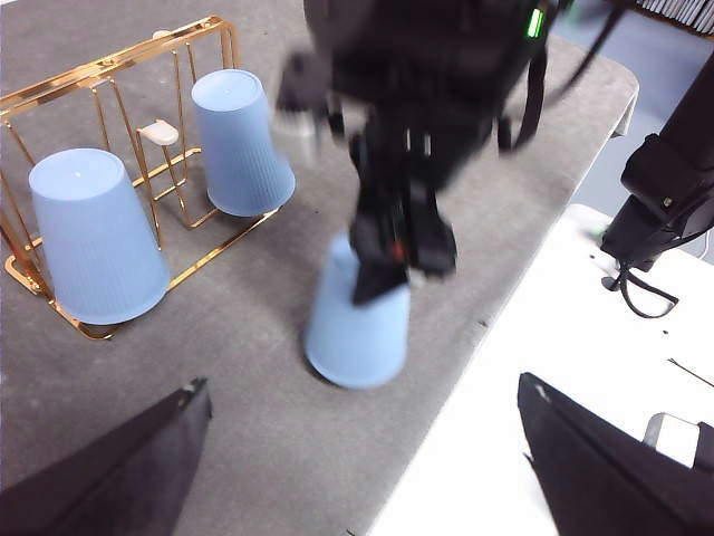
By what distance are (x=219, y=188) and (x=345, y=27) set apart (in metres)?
0.264

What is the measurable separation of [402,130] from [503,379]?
0.274 meters

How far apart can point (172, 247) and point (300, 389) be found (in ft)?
0.634

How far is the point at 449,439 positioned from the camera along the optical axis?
0.408 meters

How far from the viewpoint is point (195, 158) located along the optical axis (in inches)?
22.56

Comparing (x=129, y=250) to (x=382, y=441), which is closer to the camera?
(x=129, y=250)

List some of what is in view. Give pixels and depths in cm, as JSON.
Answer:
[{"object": "held cup", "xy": [355, 324], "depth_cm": 35.2}, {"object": "white-tipped peg", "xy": [161, 131], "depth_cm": 37.3}, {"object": "gold cupholder", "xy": [112, 67], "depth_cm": 36.3}]

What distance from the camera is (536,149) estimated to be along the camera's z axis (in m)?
0.674

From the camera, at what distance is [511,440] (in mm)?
415

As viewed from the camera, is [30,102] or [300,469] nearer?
[30,102]

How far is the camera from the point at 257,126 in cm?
41.4

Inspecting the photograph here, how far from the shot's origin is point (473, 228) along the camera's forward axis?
0.563m

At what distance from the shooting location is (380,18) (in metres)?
0.215

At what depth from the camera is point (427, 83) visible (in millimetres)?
232

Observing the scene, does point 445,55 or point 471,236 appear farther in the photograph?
point 471,236

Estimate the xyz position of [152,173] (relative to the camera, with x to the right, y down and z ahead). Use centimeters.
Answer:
(-22.9, -10.2, 54.5)

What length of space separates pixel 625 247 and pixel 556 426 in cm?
50.1

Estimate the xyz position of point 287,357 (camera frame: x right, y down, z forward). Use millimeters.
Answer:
(-67, 76, 433)
